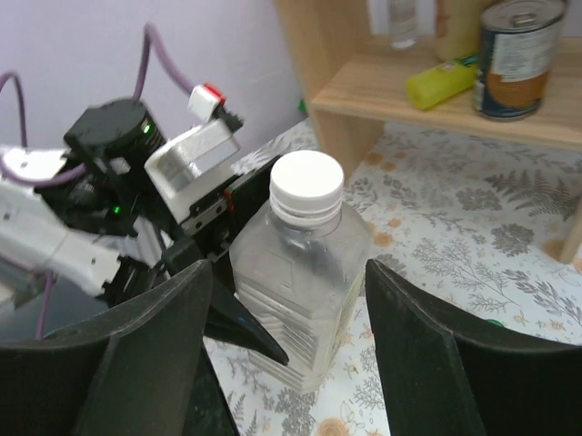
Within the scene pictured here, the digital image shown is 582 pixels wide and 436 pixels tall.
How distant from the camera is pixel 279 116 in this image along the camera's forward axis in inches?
35.53

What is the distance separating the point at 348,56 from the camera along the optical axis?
1.939 ft

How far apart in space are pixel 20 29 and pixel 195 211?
56.7cm

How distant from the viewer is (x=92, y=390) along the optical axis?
0.061m

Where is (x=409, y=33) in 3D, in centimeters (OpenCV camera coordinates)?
(18.3, -29.2, 54.7)

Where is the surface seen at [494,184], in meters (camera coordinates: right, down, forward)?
(0.351, -0.064, 0.613)

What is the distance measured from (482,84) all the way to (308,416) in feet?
1.516

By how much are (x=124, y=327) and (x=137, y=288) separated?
52.4 cm

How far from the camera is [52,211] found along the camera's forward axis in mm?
343

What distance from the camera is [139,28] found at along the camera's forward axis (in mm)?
647

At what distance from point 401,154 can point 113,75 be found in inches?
22.85

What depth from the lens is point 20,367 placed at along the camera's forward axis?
47mm

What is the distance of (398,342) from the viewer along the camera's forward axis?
0.101 meters

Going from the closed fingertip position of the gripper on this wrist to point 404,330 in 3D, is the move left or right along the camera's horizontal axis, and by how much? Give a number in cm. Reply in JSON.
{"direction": "right", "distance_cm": 3.2}

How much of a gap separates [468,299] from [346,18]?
18.29 inches

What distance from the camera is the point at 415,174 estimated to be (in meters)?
0.680

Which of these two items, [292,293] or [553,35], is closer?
[292,293]

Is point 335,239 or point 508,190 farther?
point 508,190

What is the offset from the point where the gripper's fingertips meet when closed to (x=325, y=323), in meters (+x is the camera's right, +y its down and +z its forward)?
(0.022, 0.044, 0.073)

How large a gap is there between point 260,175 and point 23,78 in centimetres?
58.1

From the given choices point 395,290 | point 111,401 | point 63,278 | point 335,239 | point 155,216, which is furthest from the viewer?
point 63,278

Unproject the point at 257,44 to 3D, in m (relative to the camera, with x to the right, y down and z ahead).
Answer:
(-0.073, -0.385, 0.772)

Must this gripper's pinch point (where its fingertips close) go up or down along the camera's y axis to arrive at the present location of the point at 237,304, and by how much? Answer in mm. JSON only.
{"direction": "down", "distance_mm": 40}

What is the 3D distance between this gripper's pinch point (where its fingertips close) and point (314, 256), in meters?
0.059

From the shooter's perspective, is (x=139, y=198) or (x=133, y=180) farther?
(x=139, y=198)

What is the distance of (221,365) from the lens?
0.558 metres

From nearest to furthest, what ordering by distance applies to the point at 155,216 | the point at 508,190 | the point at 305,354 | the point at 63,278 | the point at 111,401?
the point at 111,401 < the point at 305,354 < the point at 155,216 < the point at 508,190 < the point at 63,278
